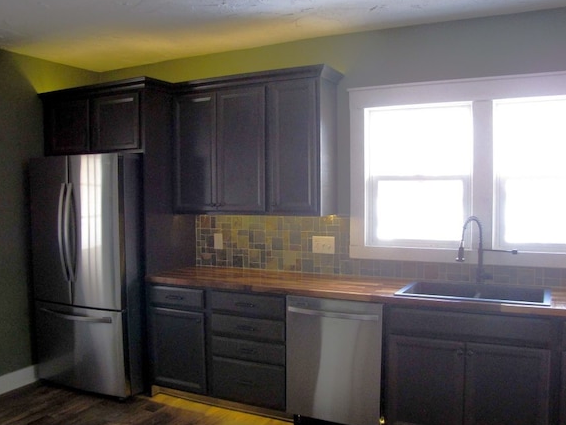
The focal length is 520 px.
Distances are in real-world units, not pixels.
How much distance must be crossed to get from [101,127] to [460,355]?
283 centimetres

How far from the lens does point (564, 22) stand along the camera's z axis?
297 centimetres

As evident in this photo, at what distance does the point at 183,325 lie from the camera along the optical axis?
3.48 meters

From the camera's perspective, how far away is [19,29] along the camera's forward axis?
131 inches

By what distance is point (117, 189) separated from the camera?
11.2 ft

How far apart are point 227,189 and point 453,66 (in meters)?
1.66

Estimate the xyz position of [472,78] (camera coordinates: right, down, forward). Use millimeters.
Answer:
(1148, -811, 3164)

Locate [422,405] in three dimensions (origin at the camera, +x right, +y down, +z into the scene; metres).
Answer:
(0.76, 1.05, 2.82)

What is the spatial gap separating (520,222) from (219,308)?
1.93 m

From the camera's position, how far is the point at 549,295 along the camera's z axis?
9.16 ft

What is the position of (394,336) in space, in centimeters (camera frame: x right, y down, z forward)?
(61, 68, 285)

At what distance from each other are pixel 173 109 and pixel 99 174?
73cm

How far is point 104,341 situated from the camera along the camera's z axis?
3499 millimetres

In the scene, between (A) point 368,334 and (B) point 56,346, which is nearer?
(A) point 368,334

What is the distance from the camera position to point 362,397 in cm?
292

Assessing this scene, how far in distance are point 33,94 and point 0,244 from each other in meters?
1.17

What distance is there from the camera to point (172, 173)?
3.80 m

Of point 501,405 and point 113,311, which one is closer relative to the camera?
point 501,405

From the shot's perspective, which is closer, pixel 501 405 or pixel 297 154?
pixel 501 405

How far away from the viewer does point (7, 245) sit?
375 cm

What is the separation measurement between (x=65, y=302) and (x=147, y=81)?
5.38 ft
